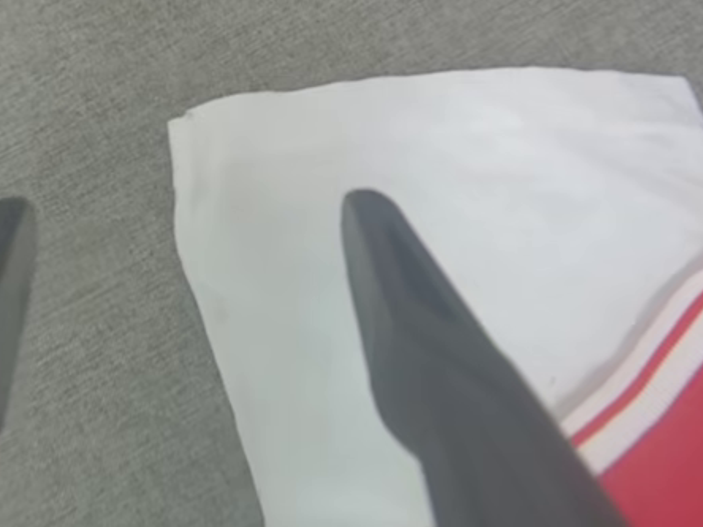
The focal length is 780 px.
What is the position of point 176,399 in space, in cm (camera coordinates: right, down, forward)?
(-4.3, 3.4, 19.4)

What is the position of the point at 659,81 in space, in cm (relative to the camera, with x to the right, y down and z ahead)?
(8.1, -4.9, 21.3)

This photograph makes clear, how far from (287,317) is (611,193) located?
0.290ft

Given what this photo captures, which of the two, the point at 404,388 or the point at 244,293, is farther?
the point at 244,293

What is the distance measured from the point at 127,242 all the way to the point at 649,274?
133 mm

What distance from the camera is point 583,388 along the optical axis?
209 mm

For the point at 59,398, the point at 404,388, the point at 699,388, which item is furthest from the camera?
the point at 699,388

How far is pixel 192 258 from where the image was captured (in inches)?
7.68

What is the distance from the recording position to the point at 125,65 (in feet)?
0.639

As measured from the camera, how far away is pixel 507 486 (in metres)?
0.072

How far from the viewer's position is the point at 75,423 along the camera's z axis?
190 millimetres

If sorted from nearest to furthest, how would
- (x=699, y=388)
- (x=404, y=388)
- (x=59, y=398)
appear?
(x=404, y=388) → (x=59, y=398) → (x=699, y=388)

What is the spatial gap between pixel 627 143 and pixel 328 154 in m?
0.077

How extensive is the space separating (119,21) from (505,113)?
10.4 centimetres

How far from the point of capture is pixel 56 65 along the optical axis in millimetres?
192

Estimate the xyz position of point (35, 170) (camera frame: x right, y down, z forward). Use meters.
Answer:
(-0.081, -0.024, 0.190)

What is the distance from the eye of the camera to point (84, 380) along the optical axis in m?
0.191

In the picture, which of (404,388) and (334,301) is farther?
(334,301)

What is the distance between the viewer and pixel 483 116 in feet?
0.664

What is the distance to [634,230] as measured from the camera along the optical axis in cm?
20.9

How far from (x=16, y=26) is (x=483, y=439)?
6.81 inches

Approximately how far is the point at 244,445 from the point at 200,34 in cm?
10.7

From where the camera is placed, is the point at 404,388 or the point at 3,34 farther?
the point at 3,34
